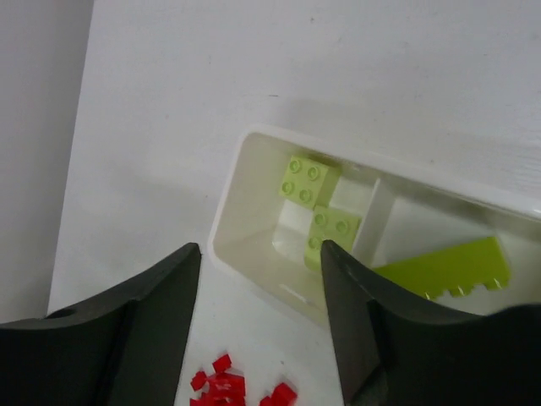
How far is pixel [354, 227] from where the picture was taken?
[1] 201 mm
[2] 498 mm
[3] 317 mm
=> 1
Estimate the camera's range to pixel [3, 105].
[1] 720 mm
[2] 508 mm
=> 2
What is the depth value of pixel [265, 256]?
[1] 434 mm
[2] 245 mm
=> 2
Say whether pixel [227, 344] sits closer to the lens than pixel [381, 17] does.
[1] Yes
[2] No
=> 2
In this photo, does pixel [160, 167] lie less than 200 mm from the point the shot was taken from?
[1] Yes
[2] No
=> 2
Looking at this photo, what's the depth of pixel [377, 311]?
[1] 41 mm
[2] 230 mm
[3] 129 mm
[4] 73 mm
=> 4
